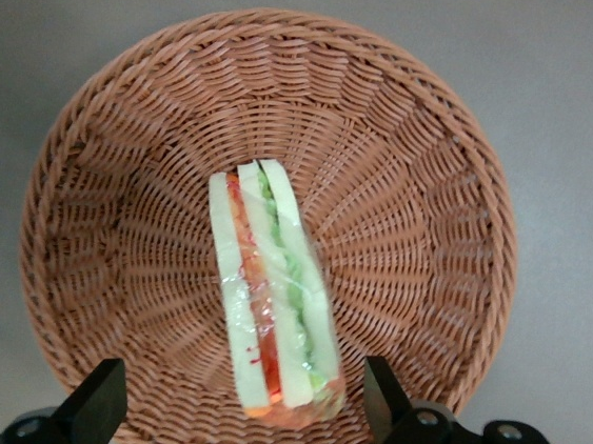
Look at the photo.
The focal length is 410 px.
1. Report the depth value at the spot at pixel (x=55, y=193).
[A] 128 millimeters [B] 437 millimeters [C] 237 millimeters
[C] 237 millimeters
2. Which sits in front relative to the camera, the sandwich located at (x=271, y=299) or the round reddish-brown wicker basket located at (x=421, y=180)?
[A] the round reddish-brown wicker basket [B] the sandwich
[B] the sandwich
3. Quick one: depth of the spot at pixel (x=138, y=436)?
[A] 255 millimeters [B] 135 millimeters
[A] 255 millimeters
4. Which of the spot at pixel (x=395, y=17) and the spot at pixel (x=395, y=88) is at the greater distance from the camera?
[A] the spot at pixel (x=395, y=17) [B] the spot at pixel (x=395, y=88)
[A] the spot at pixel (x=395, y=17)
5. Can you tell how far the spot at pixel (x=321, y=93) is from the camera?
[A] 588 millimeters [B] 389 millimeters [C] 169 millimeters [D] 257 millimeters
[D] 257 millimeters
